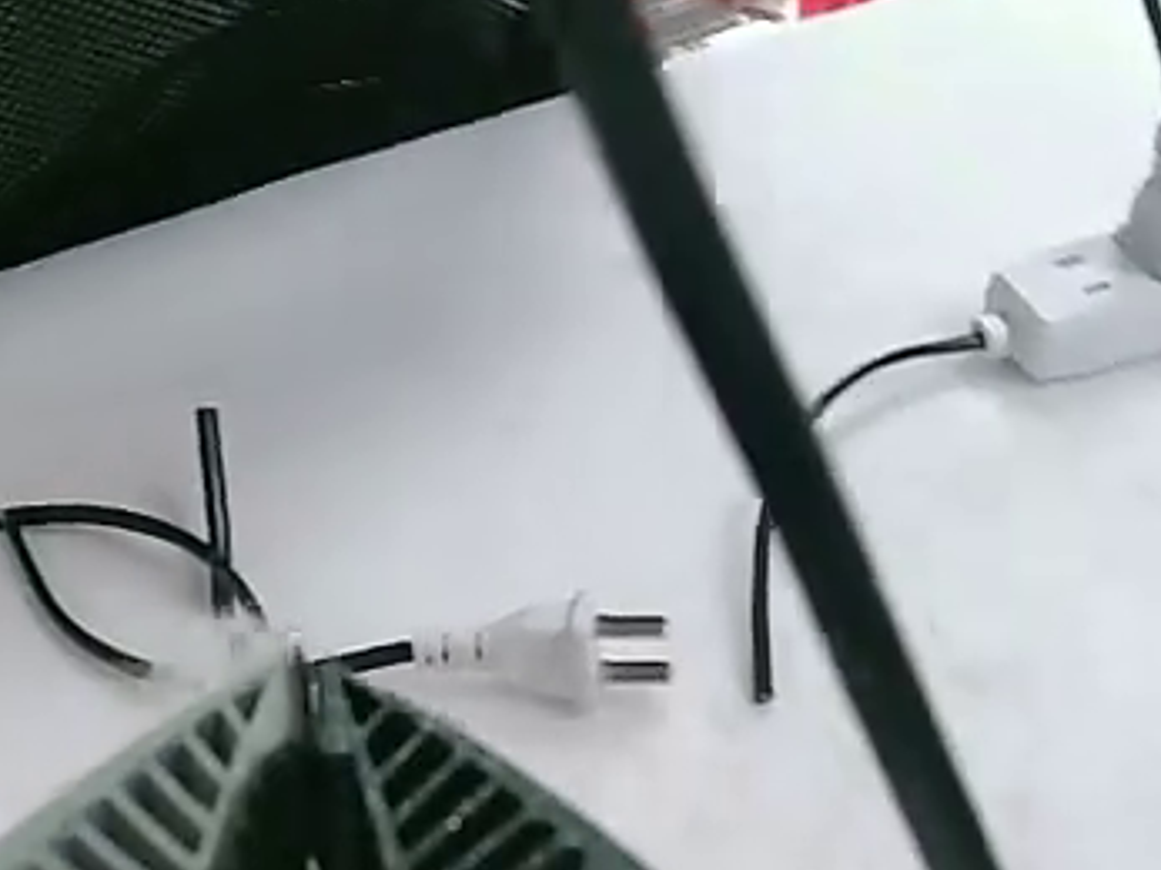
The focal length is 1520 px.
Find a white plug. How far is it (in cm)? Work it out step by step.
Position in the image: (553, 650)
Edge pixels: (530, 695), (554, 605)
Apparent size = √((554 − 530)² + (695 − 605)²) = 93 px
Actual size ≈ 1.9 cm
Depth = focal length × actual size / apparent size = 1520 × 1.9 / 93 = 31.1 cm
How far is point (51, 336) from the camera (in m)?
0.358
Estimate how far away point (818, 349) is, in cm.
33.0
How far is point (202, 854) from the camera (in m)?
0.107
